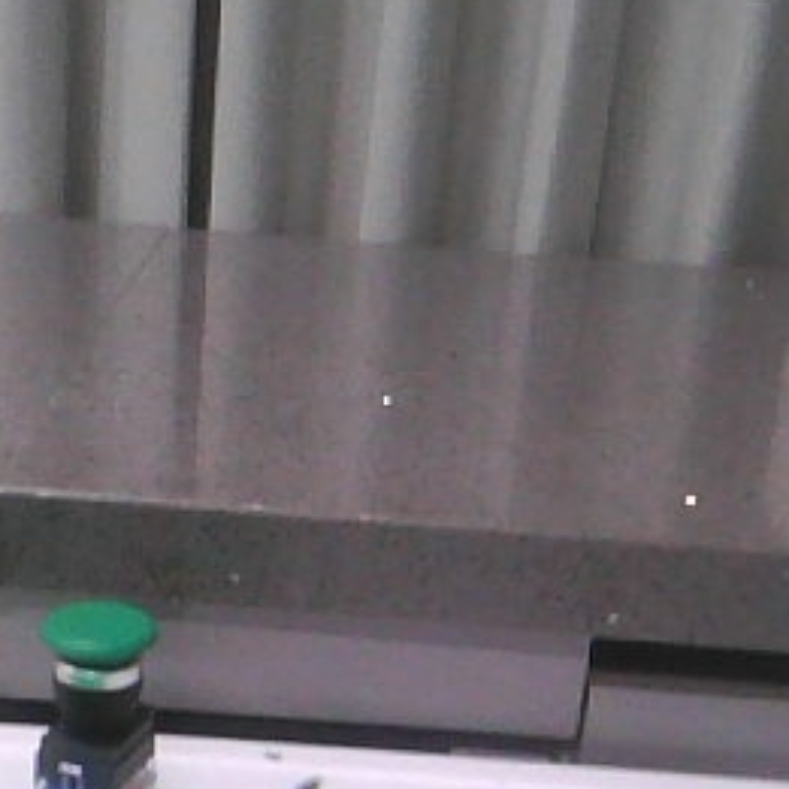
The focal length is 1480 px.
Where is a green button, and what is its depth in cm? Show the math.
Pixel: (92, 633)
Edge pixels: (43, 636), (155, 636)
Size in the image = 155 - 43 = 112 px
Real size ≈ 3.5 cm
Distance = focal length × real size / size in the image = 1480 × 3.5 / 112 = 46.2 cm
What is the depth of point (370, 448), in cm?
61.0
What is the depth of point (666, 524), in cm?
54.4
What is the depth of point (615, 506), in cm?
55.9
